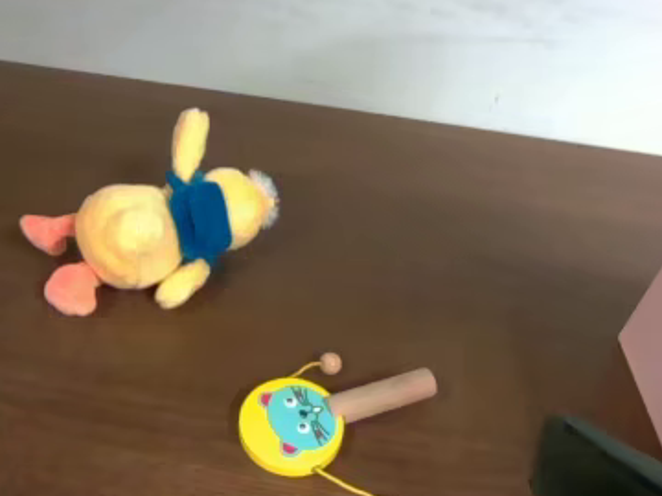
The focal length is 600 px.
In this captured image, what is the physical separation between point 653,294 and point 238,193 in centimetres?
24.6

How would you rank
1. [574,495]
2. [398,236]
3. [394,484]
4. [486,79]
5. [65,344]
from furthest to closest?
[486,79] > [398,236] > [65,344] > [394,484] > [574,495]

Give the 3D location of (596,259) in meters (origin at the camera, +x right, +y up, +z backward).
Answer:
(0.190, -0.009, -0.459)

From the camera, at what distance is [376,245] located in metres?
0.43

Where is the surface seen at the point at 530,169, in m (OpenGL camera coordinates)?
(0.178, 0.071, -0.566)

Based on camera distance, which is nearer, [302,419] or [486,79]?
[302,419]

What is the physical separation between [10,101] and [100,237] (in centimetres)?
30.6

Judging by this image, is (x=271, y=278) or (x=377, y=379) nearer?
(x=377, y=379)

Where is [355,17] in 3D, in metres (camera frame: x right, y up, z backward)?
(0.022, 0.217, -0.563)

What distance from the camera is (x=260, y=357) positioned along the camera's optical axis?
1.069ft

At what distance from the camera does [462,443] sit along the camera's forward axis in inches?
11.98

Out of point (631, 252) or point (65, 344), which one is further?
point (631, 252)

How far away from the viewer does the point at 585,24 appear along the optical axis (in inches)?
22.04

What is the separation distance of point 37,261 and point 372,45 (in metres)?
0.37

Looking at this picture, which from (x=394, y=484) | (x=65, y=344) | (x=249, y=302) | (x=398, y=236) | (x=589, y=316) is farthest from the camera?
(x=398, y=236)

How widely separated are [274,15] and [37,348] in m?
0.40

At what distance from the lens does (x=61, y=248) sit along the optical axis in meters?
0.35

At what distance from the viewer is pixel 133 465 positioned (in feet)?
0.85

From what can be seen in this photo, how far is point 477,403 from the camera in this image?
32.7 cm

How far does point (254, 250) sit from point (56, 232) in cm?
12.9

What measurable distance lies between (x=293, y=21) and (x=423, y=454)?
1.396 ft

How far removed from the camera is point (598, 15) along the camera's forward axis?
0.56 m

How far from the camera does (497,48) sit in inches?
22.66
